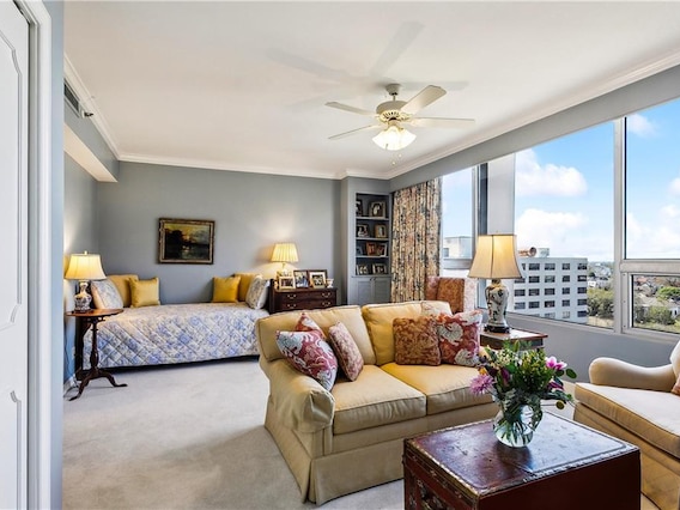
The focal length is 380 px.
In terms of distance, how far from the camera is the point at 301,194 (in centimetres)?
615

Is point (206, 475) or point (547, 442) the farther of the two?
point (206, 475)

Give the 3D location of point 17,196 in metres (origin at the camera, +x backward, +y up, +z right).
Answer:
(-1.36, 0.21, -1.16)

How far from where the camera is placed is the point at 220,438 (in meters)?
2.60

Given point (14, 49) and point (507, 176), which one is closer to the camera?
point (14, 49)

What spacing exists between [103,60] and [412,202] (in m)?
4.17

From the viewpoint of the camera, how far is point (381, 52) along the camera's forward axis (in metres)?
2.54

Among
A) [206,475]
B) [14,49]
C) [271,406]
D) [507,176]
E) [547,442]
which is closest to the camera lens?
[14,49]

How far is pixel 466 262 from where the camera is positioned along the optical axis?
4895 millimetres

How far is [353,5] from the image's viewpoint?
2.08 metres

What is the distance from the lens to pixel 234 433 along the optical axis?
268 cm

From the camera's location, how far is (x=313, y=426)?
6.22 ft

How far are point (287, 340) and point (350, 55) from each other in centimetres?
193

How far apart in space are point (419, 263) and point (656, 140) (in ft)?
9.99

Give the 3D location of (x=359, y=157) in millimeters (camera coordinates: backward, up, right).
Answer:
(-5246, 1351, 273)

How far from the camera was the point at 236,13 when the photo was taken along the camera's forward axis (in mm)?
2158

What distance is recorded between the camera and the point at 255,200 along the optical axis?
5867mm

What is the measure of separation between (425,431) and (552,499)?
876mm

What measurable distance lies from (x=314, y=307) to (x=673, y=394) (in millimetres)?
3990

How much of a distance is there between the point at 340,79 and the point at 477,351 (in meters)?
2.28

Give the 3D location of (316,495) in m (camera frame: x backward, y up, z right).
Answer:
(-1.92, -1.22, -0.12)

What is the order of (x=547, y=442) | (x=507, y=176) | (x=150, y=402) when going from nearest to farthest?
(x=547, y=442)
(x=150, y=402)
(x=507, y=176)

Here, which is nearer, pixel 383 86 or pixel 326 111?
pixel 383 86
